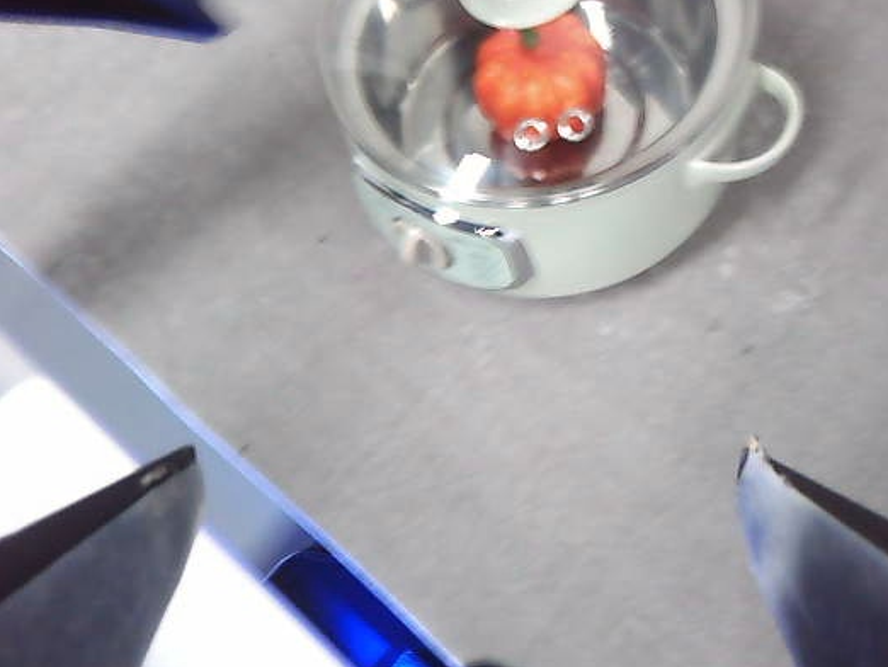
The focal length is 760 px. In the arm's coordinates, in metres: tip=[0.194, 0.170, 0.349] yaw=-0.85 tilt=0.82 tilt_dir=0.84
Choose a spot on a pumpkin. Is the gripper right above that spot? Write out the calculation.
Pumpkin: pixel (540, 77)
Spot straight below the gripper: (543, 616)
Gap right in the picture: about 0.012 m
Gap up in the picture: about 0.282 m
Picture right, in the arm's axes = (cos(yaw), sin(yaw)) = (cos(-0.85), sin(-0.85)) = (0.660, -0.751)
Picture up, in the arm's axes = (-sin(yaw), cos(yaw)) = (0.751, 0.660)
Move = gap right * picture right + gap up * picture up = 0.012 * (0.660, -0.751) + 0.282 * (0.751, 0.660) = (0.220, 0.177) m
New position = tip + move = (0.194, 0.170) + (0.220, 0.177) = (0.414, 0.347) m
Distance to move = sqrt(0.220^2 + 0.177^2) = 0.282 m
Lined up (within 0.02 m)? 0.282 >= 0.02, so no
